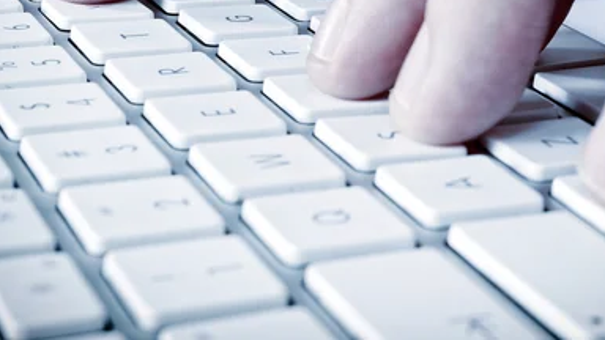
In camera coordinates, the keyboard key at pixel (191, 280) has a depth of 181 millimeters.
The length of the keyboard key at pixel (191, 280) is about 18 millimeters.
